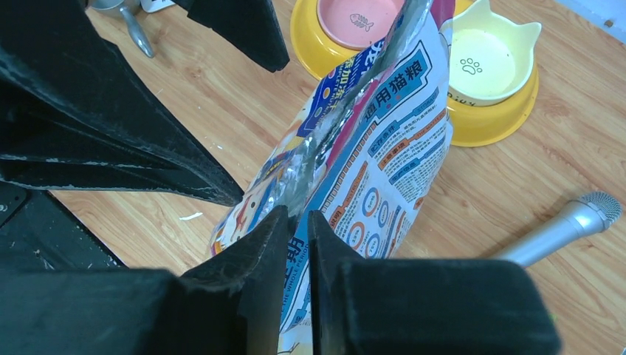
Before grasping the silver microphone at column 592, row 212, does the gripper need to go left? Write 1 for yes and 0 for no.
0
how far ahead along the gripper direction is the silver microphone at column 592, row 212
About 5.1 in
